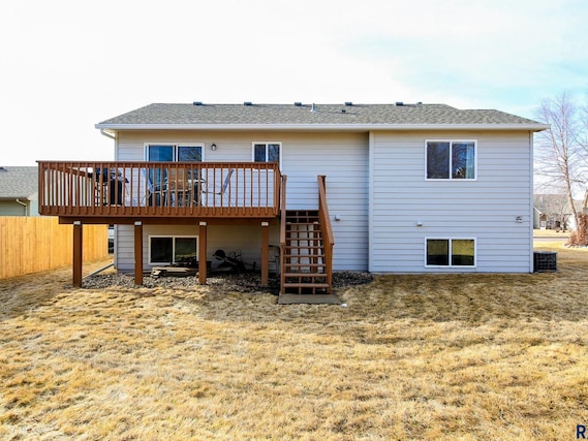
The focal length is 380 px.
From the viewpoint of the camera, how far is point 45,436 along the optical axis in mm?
2637

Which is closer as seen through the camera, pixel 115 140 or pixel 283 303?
pixel 283 303

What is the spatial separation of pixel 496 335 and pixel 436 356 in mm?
1296

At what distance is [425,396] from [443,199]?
7.15 meters

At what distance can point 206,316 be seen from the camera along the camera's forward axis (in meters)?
5.82

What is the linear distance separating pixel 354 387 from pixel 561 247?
2136 cm

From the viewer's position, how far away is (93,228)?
1358cm

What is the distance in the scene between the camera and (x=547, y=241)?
84.4 ft

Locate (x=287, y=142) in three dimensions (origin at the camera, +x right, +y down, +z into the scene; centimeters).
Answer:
(-16, -201, 968)

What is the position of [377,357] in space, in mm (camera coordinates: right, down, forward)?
(923, 1516, 4175)

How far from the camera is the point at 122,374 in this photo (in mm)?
3651

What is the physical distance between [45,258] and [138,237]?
507 cm

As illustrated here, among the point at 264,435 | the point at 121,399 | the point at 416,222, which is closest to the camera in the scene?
the point at 264,435

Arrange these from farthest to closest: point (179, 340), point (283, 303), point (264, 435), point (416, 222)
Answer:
1. point (416, 222)
2. point (283, 303)
3. point (179, 340)
4. point (264, 435)

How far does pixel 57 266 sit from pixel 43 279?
265 centimetres

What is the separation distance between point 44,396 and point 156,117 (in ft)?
25.9

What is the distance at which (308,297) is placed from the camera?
690 centimetres

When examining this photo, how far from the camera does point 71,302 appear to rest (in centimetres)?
665

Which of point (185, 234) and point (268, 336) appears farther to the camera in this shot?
point (185, 234)

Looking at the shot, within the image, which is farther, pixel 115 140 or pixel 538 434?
pixel 115 140

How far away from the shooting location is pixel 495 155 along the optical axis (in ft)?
31.4

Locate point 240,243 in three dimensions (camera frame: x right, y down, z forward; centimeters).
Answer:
(-140, 59, 984)

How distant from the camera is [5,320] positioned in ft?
18.0
